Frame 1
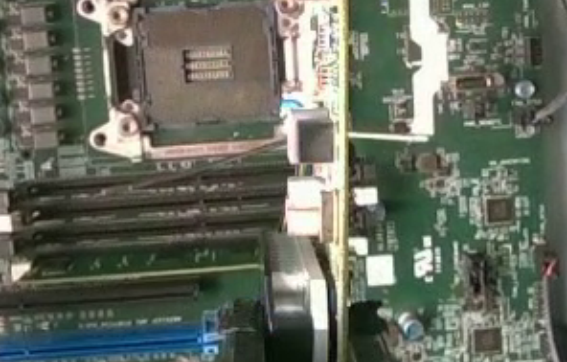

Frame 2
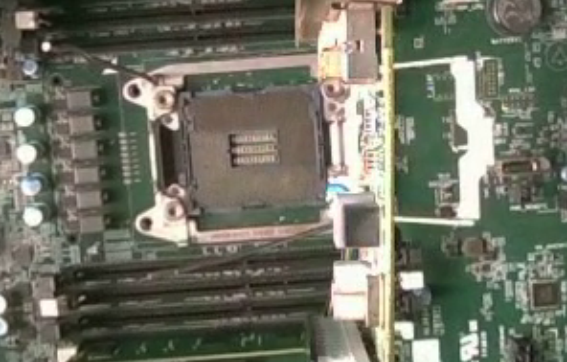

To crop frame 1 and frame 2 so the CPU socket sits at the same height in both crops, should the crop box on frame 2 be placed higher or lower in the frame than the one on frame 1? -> lower
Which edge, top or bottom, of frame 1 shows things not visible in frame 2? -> bottom
